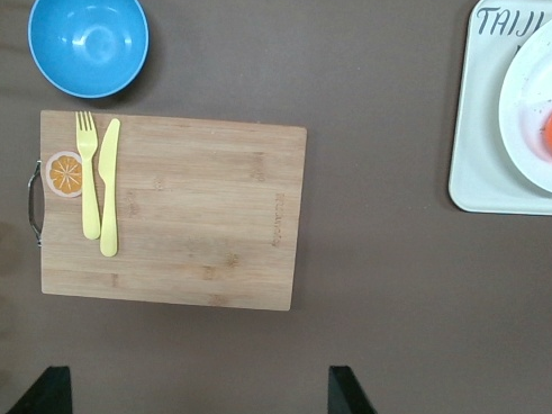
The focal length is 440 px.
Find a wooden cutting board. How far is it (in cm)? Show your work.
Location: (208, 189)
Edge pixels: (44, 201), (298, 219)
Size in pixels = √((298 - 44)² + (219 - 201)²) = 255 px
True size ≈ 32.2 cm
Depth = focal length · true size / size in pixels = 440 · 32.2 / 255 = 55.6 cm
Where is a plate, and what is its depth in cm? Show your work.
Location: (545, 73)
Edge pixels: (541, 27), (541, 188)
Size in pixels = 188 - 27 = 161 px
True size ≈ 19.5 cm
Depth = focal length · true size / size in pixels = 440 · 19.5 / 161 = 53.3 cm
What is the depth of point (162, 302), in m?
0.580
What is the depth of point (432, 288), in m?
0.576
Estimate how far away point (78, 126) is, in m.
0.531
